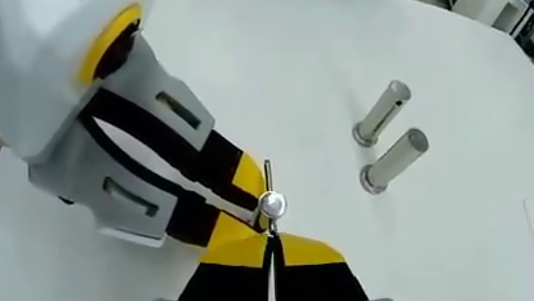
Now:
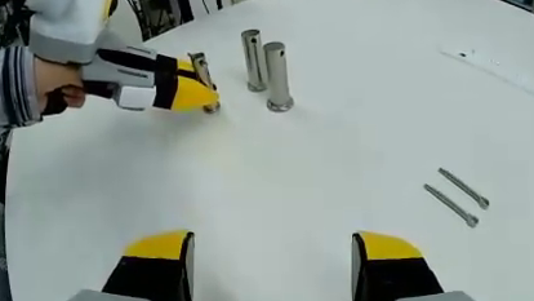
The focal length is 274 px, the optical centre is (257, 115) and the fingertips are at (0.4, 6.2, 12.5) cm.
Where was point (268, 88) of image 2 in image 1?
[375, 156]
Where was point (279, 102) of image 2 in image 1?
[373, 182]
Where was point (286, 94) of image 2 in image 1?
[386, 181]
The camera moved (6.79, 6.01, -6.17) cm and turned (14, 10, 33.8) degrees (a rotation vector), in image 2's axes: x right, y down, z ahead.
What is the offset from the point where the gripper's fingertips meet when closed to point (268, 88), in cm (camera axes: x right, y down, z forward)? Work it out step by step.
Match in image 1: (375, 156)
Lens distortion: too large to triangulate
Depth ≈ 26.2 cm
Right of the camera = (x - centre x) × depth / focal length = (268 - 257) × 26.2 / 274 = 1.1 cm
Down from the camera = (y - centre y) × depth / focal length = (88 - 115) × 26.2 / 274 = -2.6 cm
Offset = (right, down, depth) - fingertips = (1.1, -2.6, 26.2) - (0.4, 6.2, 12.5) = (0.7, -8.8, 13.7) cm
Is that point where the fingertips would close? no
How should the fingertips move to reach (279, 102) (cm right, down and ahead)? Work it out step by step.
Match in image 1: (373, 182)
Lens distortion: too large to triangulate
Depth ≈ 26.2 cm
Right of the camera = (x - centre x) × depth / focal length = (279 - 257) × 26.2 / 274 = 2.1 cm
Down from the camera = (y - centre y) × depth / focal length = (102 - 115) × 26.2 / 274 = -1.2 cm
Offset = (right, down, depth) - fingertips = (2.1, -1.2, 26.2) - (0.4, 6.2, 12.5) = (1.7, -7.4, 13.7) cm
Is that point where the fingertips would close? no
